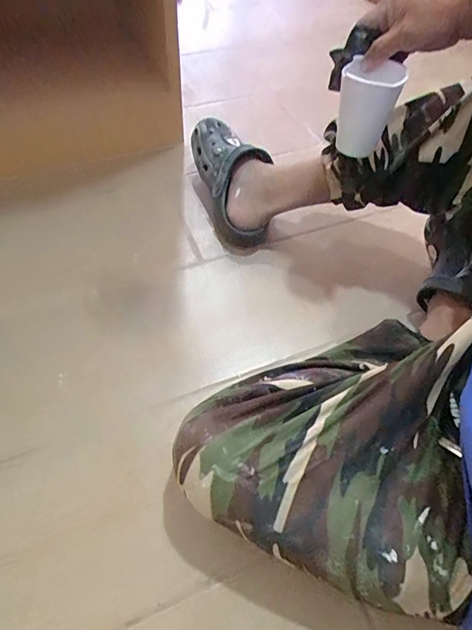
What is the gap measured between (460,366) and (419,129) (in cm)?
30.3

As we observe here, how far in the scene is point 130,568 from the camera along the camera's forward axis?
43.0 cm

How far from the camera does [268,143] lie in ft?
4.037

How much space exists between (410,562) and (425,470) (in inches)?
3.00

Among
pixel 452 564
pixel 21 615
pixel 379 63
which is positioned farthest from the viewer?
pixel 379 63

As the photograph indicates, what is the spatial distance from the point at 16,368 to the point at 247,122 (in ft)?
2.880

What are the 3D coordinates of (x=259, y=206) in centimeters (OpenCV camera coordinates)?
(3.6, -16.8, 65.3)

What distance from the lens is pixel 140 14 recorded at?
0.598m

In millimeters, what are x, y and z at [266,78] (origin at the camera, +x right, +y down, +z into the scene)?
(89, -688, 1225)

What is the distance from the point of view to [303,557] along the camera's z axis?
36.0 cm

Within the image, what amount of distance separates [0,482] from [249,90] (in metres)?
1.066

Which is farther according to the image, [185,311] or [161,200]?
[161,200]

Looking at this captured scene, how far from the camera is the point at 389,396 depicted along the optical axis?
38.5cm

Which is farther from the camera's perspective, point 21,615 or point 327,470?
point 21,615

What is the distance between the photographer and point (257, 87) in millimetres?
1162

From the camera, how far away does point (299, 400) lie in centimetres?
40.2

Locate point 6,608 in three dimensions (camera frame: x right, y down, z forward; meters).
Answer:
(-0.223, 0.286, 0.405)

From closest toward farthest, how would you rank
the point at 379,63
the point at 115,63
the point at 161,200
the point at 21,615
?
the point at 21,615 < the point at 379,63 < the point at 115,63 < the point at 161,200

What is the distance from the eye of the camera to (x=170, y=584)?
42.6 cm

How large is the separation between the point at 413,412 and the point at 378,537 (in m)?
0.112

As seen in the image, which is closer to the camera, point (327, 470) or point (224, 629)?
point (327, 470)

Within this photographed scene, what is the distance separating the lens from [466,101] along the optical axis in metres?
0.491

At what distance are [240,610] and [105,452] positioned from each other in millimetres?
222
